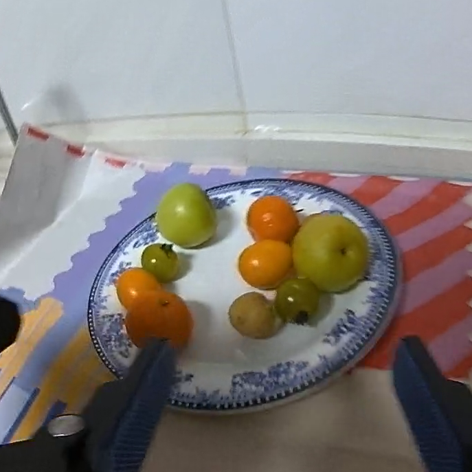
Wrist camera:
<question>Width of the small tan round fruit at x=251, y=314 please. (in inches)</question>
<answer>Around 1 inch.</answer>
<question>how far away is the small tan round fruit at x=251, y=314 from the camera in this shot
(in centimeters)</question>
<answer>Around 24 centimeters.</answer>
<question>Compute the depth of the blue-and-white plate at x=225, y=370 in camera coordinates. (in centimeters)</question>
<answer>Around 23 centimeters.</answer>
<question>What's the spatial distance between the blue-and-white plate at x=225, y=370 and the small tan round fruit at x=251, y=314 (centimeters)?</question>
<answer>Around 4 centimeters.</answer>
